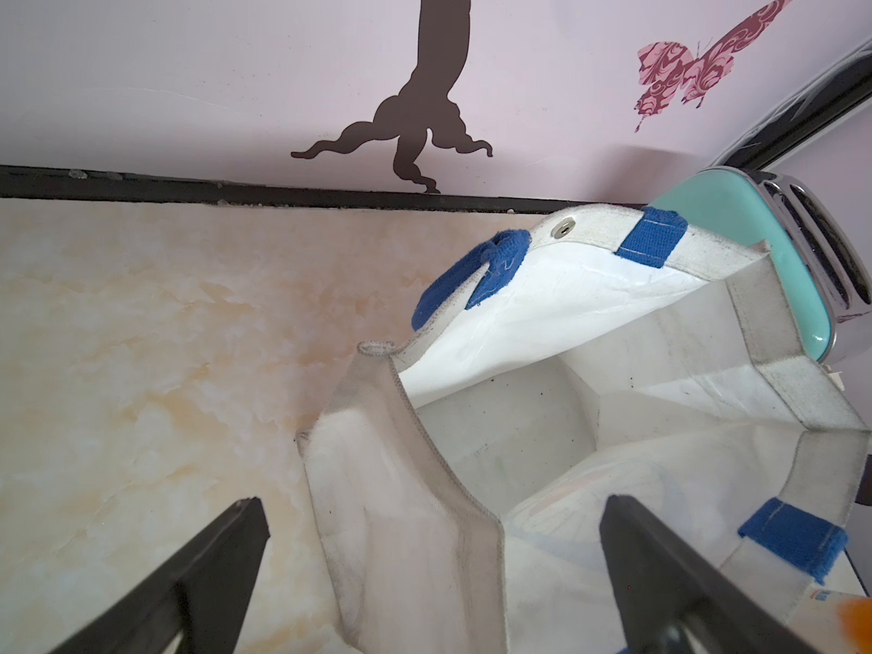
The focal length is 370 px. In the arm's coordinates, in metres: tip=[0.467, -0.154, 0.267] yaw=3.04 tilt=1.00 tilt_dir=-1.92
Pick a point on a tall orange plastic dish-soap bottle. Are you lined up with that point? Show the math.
Tall orange plastic dish-soap bottle: pixel (842, 623)
Spot straight below the gripper: (324, 518)
Gap right in the picture: about 0.334 m
Gap up in the picture: about -0.060 m
Picture right, in the arm's axes = (cos(yaw), sin(yaw)) = (cos(3.04), sin(3.04)) = (-0.995, 0.101)
Picture up, in the arm's axes = (-sin(yaw), cos(yaw)) = (-0.101, -0.995)
Move = gap right * picture right + gap up * picture up = 0.334 * (-0.995, 0.101) + (-0.060) * (-0.101, -0.995) = (-0.326, 0.093) m
New position = tip + move = (0.467, -0.154) + (-0.326, 0.093) = (0.141, -0.061) m
Distance to move = sqrt((-0.326)^2 + 0.093^2) = 0.339 m
Lined up (within 0.02 m)? 0.339 >= 0.02, so no
